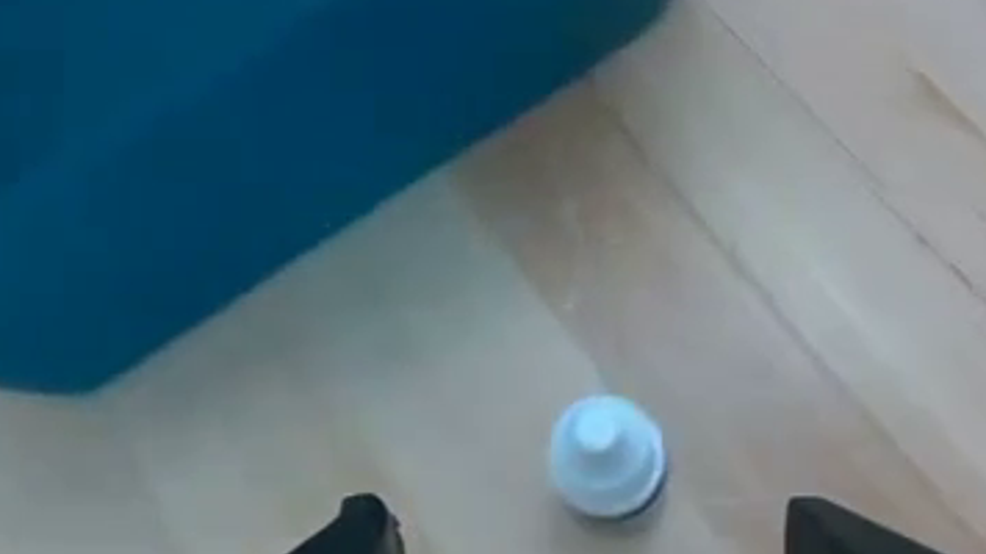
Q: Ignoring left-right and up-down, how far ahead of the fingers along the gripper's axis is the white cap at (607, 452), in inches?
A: 1.1 inches
